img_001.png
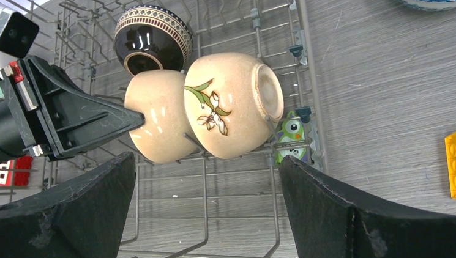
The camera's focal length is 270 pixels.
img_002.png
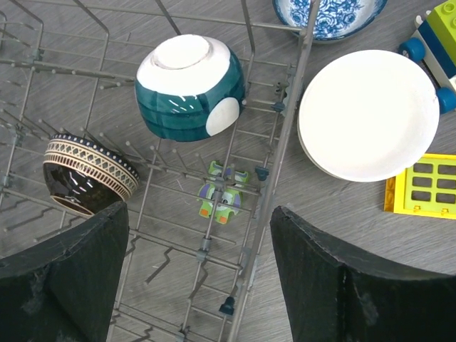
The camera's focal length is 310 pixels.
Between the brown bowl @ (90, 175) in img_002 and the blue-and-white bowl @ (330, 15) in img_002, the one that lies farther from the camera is the blue-and-white bowl.
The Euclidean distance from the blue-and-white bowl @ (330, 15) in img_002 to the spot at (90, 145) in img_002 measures 315 millimetres.
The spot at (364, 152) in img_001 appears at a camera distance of 316 millimetres.
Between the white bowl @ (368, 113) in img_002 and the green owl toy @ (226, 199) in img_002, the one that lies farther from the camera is the green owl toy.
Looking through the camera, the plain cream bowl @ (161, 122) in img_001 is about 272 millimetres away.
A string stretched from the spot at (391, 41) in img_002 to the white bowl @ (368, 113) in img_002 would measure 149 millimetres.
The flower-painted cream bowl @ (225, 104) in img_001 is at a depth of 241 millimetres.
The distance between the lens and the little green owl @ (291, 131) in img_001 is 332 millimetres.
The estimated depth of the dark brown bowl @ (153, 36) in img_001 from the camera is 327 millimetres.
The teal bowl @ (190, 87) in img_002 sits 267 millimetres from the camera.
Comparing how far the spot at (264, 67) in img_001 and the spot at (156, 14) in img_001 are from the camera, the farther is the spot at (156, 14) in img_001.
